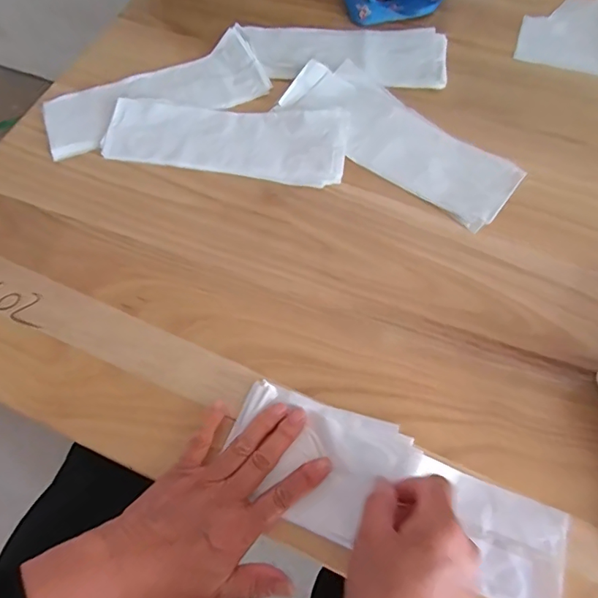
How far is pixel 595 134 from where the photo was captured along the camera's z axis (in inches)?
20.08

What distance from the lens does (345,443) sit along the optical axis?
37.0 centimetres

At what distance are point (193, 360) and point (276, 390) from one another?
8.3cm

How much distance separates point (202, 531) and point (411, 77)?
50.4 centimetres

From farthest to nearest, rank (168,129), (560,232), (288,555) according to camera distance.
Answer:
1. (288,555)
2. (168,129)
3. (560,232)

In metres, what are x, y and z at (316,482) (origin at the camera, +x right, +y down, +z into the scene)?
(0.013, 0.136, 0.356)

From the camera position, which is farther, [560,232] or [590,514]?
[560,232]

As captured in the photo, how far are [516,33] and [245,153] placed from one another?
0.364 m

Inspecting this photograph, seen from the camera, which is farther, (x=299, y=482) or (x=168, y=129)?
(x=168, y=129)

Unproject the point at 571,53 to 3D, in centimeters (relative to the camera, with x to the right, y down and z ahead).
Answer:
(31.6, -28.5, 55.8)

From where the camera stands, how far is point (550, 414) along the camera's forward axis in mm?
379

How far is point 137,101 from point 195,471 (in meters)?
0.409

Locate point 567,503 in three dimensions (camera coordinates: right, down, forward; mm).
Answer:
(198, 150, 354)

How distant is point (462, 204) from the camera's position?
1.540ft

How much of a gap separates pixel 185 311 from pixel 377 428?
19.9 centimetres

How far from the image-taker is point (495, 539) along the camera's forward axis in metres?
0.346

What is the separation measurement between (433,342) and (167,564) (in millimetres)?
265

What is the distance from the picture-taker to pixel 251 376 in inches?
16.25

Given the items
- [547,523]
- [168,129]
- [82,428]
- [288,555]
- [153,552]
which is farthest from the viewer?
[288,555]

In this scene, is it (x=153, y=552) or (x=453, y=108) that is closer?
(x=153, y=552)

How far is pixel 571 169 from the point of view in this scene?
490 millimetres

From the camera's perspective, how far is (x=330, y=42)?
1.901 feet

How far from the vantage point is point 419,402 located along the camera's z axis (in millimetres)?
397
